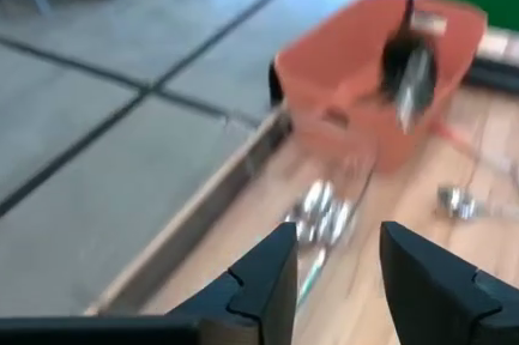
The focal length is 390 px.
**Relative to the hand, does the spoon at 463,209 fall on the left or right?**
right

**Along the tool's pointing axis, how far past the tip is the spoon at 463,209 in cm?**
29.7

